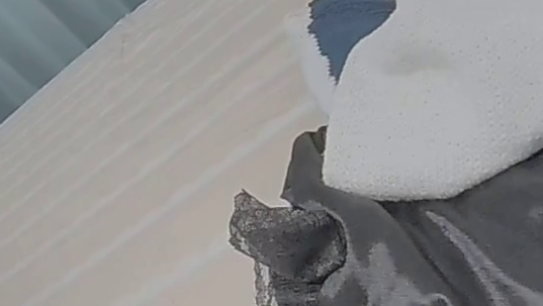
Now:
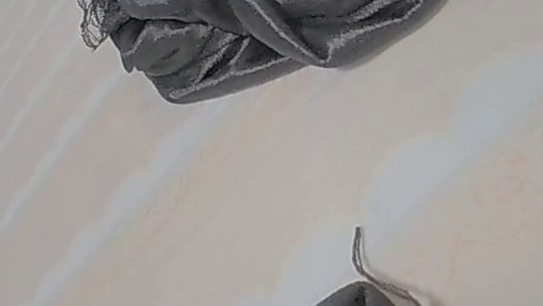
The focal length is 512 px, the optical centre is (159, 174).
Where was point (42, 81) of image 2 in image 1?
[162, 275]
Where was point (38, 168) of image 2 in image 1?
out of view
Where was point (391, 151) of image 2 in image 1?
out of view
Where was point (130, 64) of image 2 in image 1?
out of view
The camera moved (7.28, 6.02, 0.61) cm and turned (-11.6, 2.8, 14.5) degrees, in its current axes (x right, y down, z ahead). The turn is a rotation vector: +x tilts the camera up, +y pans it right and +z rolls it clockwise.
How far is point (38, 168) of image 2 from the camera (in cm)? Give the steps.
Match in image 1: out of view, so can't triangulate
Depth ≈ 28.3 cm
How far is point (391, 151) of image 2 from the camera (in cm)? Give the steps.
Match in image 1: out of view, so can't triangulate
Depth ≈ 11.8 cm
